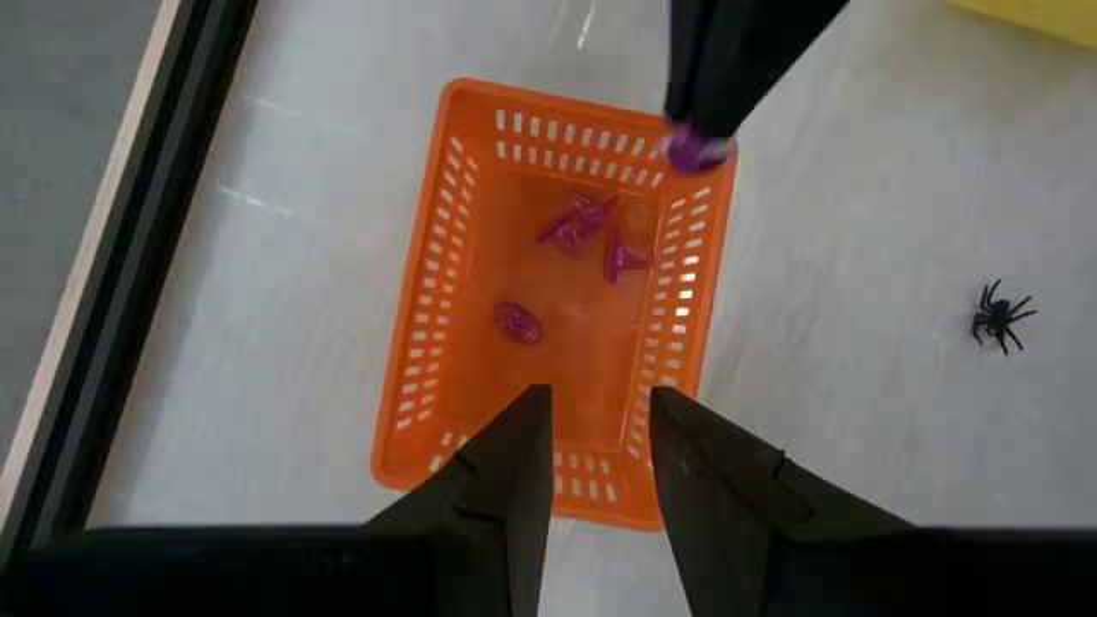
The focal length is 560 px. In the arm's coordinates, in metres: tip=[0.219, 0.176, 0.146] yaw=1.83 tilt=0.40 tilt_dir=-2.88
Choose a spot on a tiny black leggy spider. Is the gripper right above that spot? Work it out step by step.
Tiny black leggy spider: at (996, 316)
Where the gripper would land: (578, 373)
Error right in the picture ≈ 0.204 m
Error up in the picture ≈ 0.025 m
Picture right, in the arm's axes = (cos(yaw), sin(yaw)) = (cos(1.83), sin(1.83)) = (-0.256, 0.967)
Picture up, in the arm's axes = (-sin(yaw), cos(yaw)) = (-0.967, -0.256)
Move = error right · picture right + error up · picture up = 0.204 · (-0.256, 0.967) + 0.025 · (-0.967, -0.256) = (-0.076, 0.191) m
Goal = tip + move = (0.219, 0.176) + (-0.076, 0.191) = (0.143, 0.367) m
Length of the move = √((-0.076)² + 0.191²) = 0.206 m
Lined up (within 0.02 m)? 0.206 ≥ 0.02, so no
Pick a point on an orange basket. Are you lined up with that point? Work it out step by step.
Orange basket: at (532, 148)
Where the gripper would land: (578, 373)
Error right in the picture ≈ -0.020 m
Error up in the picture ≈ 0.097 m
Picture right, in the arm's axes = (cos(yaw), sin(yaw)) = (cos(1.83), sin(1.83)) = (-0.256, 0.967)
Picture up, in the arm's axes = (-sin(yaw), cos(yaw)) = (-0.967, -0.256)
Move = error right · picture right + error up · picture up = -0.020 · (-0.256, 0.967) + 0.097 · (-0.967, -0.256) = (-0.089, -0.044) m
Goal = tip + move = (0.219, 0.176) + (-0.089, -0.044) = (0.130, 0.132) m
Length of the move = √((-0.089)² + (-0.044)²) = 0.099 m
Lined up (within 0.02 m)? 0.099 ≥ 0.02, so no
